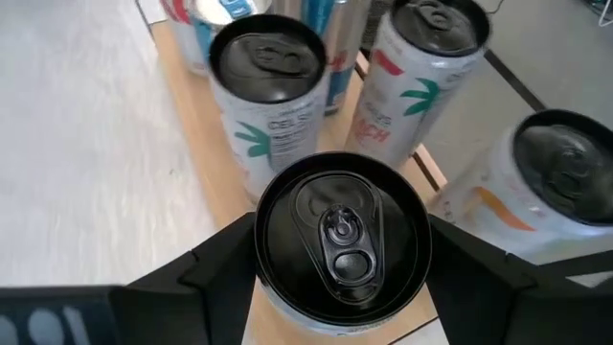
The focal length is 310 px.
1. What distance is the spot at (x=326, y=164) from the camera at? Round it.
roughly 10 cm
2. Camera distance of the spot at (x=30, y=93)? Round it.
roughly 36 cm
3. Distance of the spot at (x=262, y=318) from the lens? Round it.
roughly 23 cm
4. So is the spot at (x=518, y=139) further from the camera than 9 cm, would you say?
yes
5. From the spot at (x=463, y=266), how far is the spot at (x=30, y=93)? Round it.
roughly 48 cm
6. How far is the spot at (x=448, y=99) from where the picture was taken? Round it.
roughly 18 cm
